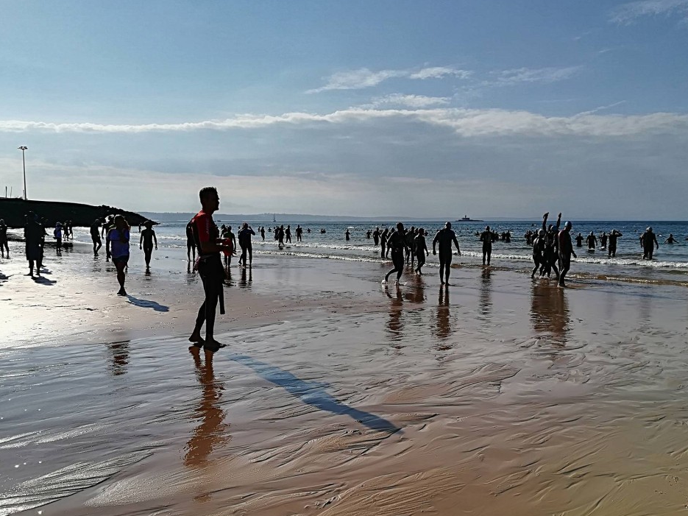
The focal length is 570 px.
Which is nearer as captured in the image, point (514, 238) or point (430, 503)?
point (430, 503)

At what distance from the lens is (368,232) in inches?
3091

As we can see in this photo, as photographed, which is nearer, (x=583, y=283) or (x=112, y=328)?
(x=112, y=328)

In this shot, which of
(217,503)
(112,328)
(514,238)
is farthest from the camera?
(514,238)

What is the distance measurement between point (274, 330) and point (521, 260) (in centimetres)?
2974

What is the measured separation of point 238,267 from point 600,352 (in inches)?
760

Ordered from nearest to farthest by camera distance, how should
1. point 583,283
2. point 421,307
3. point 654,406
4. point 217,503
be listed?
point 217,503 → point 654,406 → point 421,307 → point 583,283

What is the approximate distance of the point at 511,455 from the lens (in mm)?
4455

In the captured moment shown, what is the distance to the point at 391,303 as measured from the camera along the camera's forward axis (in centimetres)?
1398

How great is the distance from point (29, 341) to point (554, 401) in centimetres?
735

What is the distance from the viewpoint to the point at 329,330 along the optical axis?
9981mm

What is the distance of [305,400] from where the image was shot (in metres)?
5.79

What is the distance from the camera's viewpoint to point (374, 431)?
4.91 metres

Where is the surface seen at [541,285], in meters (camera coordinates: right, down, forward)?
(6.74, 0.96, 19.24)

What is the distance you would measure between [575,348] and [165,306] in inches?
334

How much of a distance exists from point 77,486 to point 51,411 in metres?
1.75

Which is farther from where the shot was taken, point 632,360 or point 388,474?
point 632,360

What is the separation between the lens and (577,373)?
7.10 metres

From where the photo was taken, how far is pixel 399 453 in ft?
14.6

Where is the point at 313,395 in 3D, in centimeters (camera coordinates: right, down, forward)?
(-32, 145, 596)

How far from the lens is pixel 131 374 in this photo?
22.1 ft

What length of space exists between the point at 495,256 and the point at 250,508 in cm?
3900

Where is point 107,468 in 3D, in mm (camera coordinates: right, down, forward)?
(-1717, 1526, 4111)
